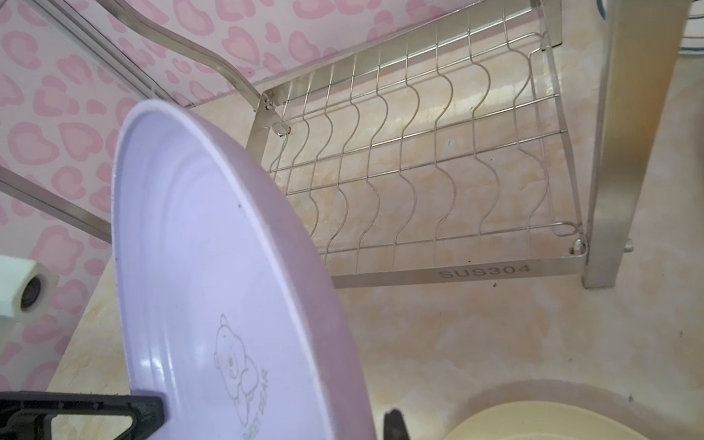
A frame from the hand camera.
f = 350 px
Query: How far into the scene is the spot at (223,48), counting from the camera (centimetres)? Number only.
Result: 69.1
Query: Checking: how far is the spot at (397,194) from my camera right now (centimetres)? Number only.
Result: 39.4
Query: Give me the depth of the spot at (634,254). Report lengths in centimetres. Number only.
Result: 26.1
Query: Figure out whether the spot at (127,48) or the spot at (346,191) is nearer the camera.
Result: spot at (346,191)
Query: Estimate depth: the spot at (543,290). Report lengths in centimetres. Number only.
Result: 28.0
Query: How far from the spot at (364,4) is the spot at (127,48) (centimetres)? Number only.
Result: 52.6
